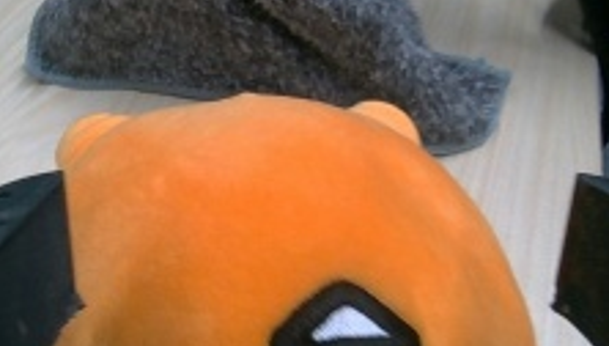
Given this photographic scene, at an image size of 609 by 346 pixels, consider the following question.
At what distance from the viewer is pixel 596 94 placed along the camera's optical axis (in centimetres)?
33.6

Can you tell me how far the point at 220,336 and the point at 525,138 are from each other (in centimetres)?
25.5

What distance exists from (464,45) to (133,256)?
301mm

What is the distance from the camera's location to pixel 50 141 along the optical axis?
258 mm

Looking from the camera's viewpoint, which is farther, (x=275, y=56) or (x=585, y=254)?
(x=275, y=56)

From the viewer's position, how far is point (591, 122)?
31.8 cm

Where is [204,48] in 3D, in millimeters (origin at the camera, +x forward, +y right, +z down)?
(274, -47, -58)

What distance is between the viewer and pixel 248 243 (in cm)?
8.6

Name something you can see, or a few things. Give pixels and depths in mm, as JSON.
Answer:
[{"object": "toy", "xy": [286, 300], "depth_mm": 82}]

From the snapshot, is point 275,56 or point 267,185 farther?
point 275,56

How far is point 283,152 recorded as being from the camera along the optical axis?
0.095 m

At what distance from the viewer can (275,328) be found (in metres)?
0.080

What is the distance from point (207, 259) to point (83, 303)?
0.022 meters

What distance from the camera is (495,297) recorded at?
9.4cm

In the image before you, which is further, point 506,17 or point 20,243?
point 506,17

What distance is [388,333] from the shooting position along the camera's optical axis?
80mm

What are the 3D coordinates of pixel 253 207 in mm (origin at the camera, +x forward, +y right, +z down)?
(89, -8, 5)
